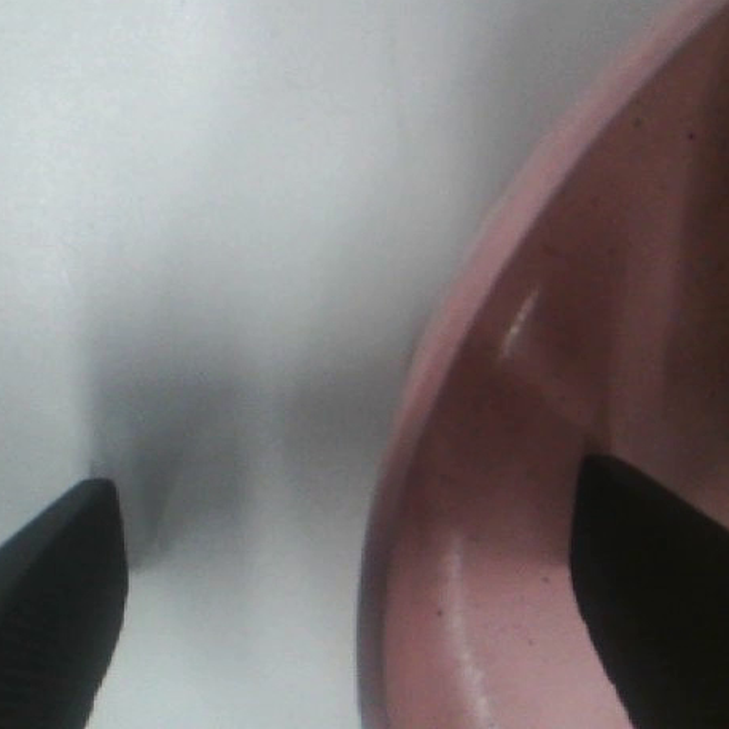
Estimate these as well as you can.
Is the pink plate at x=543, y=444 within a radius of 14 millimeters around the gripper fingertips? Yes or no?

no

